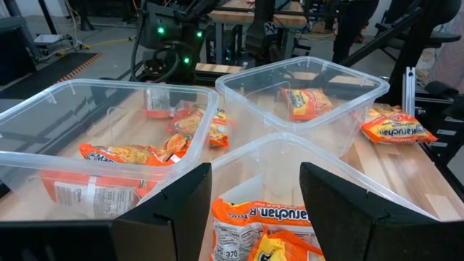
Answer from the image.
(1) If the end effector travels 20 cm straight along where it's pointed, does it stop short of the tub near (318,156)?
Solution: Nope
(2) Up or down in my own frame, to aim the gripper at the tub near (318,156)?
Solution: Down
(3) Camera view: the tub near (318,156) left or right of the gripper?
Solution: right
